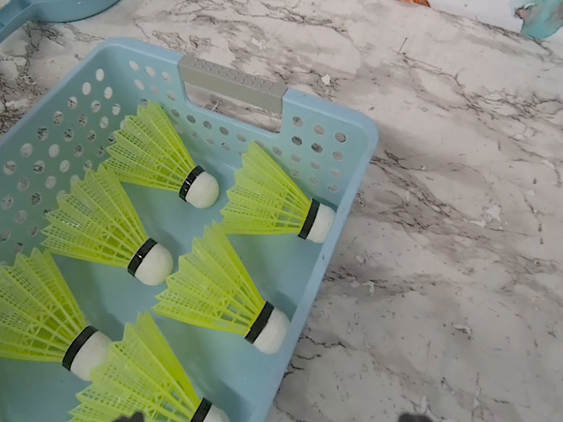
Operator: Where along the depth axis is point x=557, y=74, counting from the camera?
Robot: 39.7 cm.
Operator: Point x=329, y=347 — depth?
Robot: 26.8 cm.
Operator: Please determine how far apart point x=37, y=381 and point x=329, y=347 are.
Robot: 18.2 cm.
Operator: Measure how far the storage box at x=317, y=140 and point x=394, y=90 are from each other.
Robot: 15.0 cm.
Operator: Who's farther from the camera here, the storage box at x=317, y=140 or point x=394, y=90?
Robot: Point x=394, y=90.
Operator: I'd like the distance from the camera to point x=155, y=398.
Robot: 22.1 cm.
